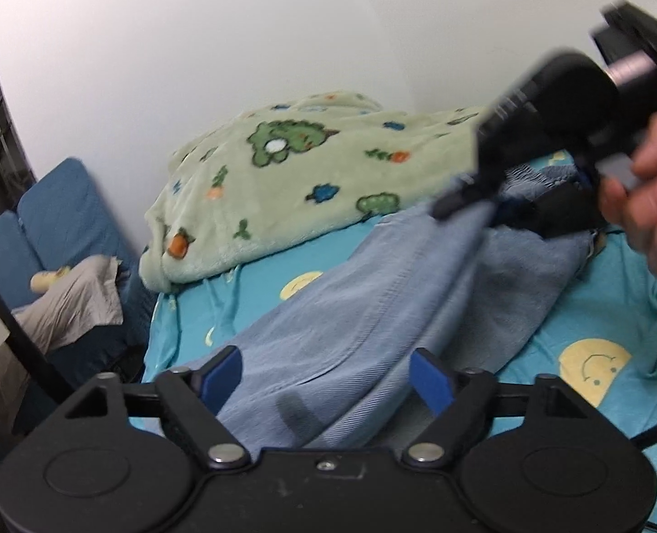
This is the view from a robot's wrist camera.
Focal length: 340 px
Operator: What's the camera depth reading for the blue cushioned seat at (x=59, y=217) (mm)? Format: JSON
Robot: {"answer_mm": 901}
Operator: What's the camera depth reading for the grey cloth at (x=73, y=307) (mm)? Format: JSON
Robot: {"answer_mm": 675}
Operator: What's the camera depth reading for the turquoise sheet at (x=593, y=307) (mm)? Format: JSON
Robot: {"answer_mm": 230}
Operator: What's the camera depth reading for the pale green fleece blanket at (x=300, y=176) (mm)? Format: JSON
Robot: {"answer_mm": 619}
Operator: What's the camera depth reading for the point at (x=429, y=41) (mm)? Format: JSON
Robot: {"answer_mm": 922}
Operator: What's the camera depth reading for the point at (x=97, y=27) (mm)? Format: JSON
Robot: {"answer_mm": 780}
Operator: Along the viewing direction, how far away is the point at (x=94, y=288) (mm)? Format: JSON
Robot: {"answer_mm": 699}
